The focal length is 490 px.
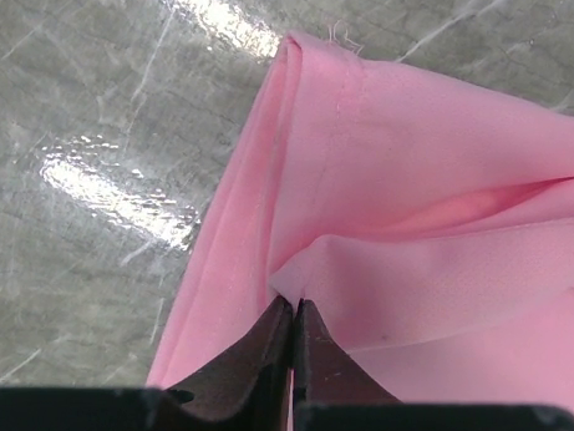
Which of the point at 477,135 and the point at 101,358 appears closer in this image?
the point at 477,135

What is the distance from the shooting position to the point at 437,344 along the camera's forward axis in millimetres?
196

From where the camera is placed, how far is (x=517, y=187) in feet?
0.58

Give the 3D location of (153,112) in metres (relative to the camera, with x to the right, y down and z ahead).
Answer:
(-0.045, -0.035, 0.171)

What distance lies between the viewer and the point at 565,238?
17.5 cm

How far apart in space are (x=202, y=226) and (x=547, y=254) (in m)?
0.13

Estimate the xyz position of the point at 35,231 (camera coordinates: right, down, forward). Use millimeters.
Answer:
(-90, 6, 178)

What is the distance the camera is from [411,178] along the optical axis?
0.575 ft

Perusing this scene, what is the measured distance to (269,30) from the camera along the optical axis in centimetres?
16.6

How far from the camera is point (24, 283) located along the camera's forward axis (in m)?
0.18

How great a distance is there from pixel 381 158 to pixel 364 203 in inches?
0.68

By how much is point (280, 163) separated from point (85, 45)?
7.4 cm

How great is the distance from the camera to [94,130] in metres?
0.17

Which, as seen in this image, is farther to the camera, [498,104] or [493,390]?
[493,390]

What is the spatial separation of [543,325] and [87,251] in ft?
0.61

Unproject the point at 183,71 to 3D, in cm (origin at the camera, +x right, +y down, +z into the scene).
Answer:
(-3.4, -4.8, 16.8)

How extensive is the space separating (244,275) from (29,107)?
0.302ft

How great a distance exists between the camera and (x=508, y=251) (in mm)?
174

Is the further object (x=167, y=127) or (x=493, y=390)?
(x=493, y=390)

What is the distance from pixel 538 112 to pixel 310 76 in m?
0.08

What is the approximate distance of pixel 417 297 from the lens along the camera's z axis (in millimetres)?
172
